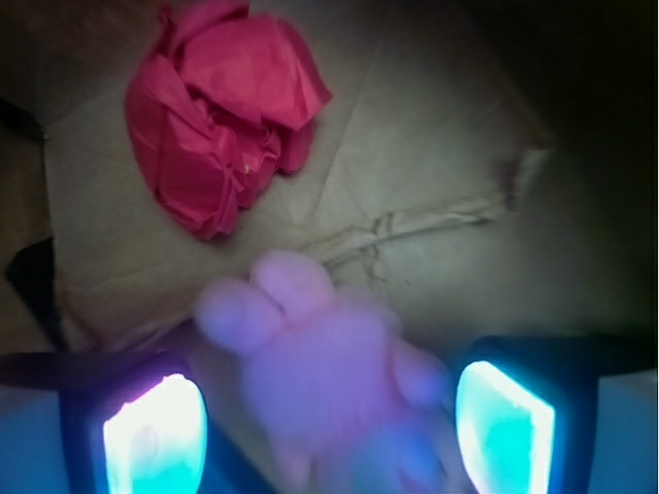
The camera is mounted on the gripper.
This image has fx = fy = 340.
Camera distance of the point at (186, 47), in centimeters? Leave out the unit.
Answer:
6.6
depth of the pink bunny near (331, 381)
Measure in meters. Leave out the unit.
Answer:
0.077
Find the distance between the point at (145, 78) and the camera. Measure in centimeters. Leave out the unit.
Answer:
6.3
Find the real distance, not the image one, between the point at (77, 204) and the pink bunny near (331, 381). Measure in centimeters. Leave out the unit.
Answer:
10.0
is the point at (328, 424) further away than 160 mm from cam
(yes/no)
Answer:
no
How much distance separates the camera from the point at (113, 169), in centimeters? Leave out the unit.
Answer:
11.1
